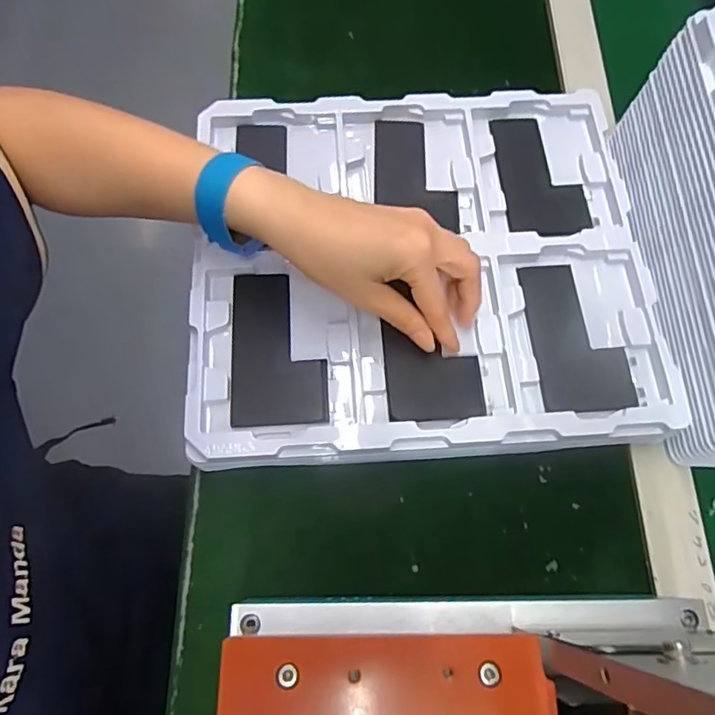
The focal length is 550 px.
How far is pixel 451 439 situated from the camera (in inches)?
13.39

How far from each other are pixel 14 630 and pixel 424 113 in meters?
0.42

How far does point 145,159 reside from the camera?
327 millimetres

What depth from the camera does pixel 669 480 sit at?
37.1 centimetres

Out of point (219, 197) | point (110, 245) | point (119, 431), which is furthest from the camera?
point (119, 431)

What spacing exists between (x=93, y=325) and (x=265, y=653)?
0.44 metres

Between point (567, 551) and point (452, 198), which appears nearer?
point (567, 551)

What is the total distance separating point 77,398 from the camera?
58.1cm

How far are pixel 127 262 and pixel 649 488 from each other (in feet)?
1.64

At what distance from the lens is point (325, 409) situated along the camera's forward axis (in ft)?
1.16

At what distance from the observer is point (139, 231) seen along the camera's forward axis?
536mm

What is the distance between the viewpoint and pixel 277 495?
366mm

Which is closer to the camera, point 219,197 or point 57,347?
point 219,197

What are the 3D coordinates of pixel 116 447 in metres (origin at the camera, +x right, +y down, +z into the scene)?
(-0.261, 0.097, 0.593)

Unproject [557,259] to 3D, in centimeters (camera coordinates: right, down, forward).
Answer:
(14.3, -7.0, 39.2)

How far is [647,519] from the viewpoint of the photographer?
1.190 ft

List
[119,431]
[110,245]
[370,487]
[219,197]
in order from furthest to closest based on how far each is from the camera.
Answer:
[119,431] > [110,245] > [370,487] > [219,197]

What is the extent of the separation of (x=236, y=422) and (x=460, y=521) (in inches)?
6.32

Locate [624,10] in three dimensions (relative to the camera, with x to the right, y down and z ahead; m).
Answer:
(0.711, -0.924, 1.459)

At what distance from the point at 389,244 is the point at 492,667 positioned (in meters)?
0.21

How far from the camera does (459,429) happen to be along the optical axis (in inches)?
13.46

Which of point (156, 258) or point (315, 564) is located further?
point (156, 258)

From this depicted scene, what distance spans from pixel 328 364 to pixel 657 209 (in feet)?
0.83
